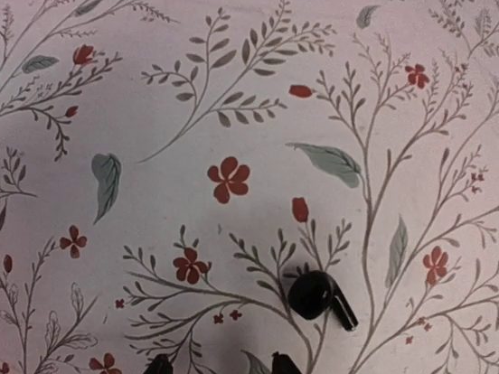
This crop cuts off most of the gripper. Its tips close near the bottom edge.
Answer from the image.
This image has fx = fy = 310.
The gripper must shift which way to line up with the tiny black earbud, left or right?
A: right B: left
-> A
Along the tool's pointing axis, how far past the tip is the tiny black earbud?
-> 0.018 m.
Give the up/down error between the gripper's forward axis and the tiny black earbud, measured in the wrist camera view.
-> Up by 0.017 m.
